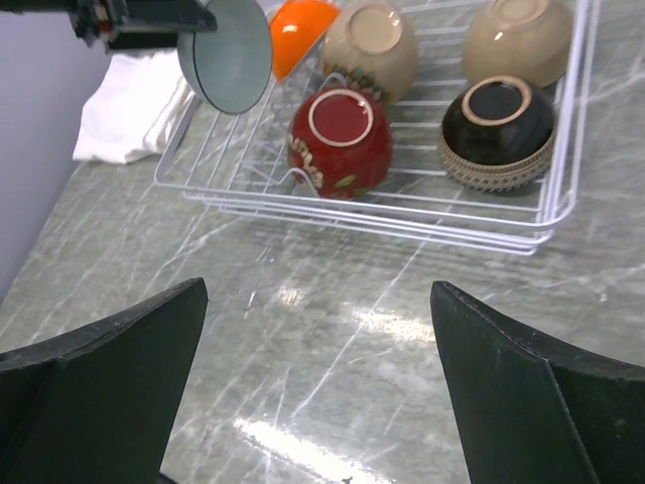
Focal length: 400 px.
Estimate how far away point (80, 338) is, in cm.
8.9
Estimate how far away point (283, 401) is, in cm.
39.9
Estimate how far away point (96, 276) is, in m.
0.595
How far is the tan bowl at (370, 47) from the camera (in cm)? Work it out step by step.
True size ≈ 10.5 cm
Edge pixels: (330, 25), (417, 71)
Apparent size = √((417 - 330)² + (71 - 25)²) = 98 px
Depth = focal length × true size / apparent size = 400 × 10.5 / 98 = 42.9 cm
